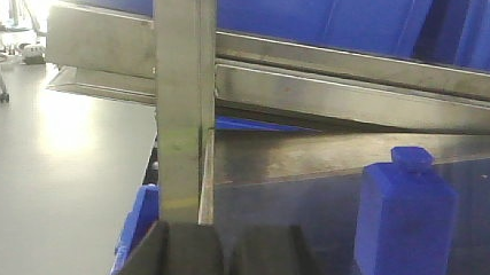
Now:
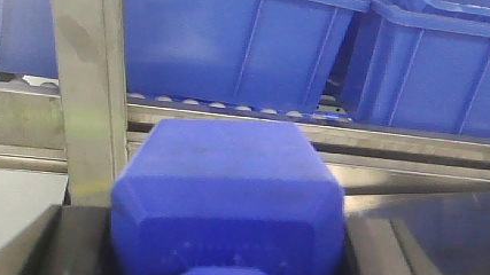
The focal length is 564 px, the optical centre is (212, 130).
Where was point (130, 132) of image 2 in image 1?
[218, 58]
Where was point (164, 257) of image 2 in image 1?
moved
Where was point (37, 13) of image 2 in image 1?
out of view
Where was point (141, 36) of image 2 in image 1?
out of view
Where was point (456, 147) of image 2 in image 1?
out of view
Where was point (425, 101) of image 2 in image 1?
out of view
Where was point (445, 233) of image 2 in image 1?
out of view
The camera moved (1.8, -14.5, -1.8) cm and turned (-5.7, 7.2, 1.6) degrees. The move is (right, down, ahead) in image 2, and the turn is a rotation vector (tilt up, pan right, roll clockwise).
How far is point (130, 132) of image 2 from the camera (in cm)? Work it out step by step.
Same point in image 1: (218, 58)
Lens distortion: small
Corrected for the turn = (218, 58) rotated by (5.7, -7.2, -1.6) degrees = (143, 0)
Disparity in y = 0 - 132 = -132 px
Pixels from centre = 0 - 130 = -130 px
Depth = (focal length * move down - pixels from centre * move ahead) / disparity = (564 * (-14.5) - (-130) * (-1.8)) / (-132) = (-8178 - 234) / (-132) = -8412 / (-132) = 63.7 cm
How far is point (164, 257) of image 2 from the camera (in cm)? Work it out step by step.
Same point in image 1: it moved, so can't triangulate
Depth: about 9.4 cm
